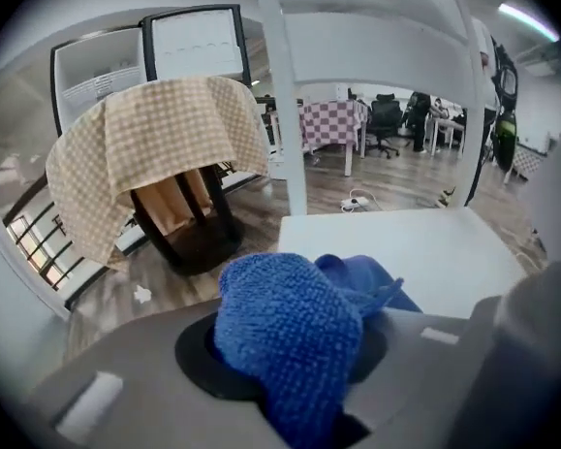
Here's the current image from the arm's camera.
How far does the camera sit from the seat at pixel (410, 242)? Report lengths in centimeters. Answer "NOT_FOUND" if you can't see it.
15.5 cm
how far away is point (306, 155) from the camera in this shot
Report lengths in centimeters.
235.0 cm
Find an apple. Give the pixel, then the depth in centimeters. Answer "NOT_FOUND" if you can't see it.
NOT_FOUND
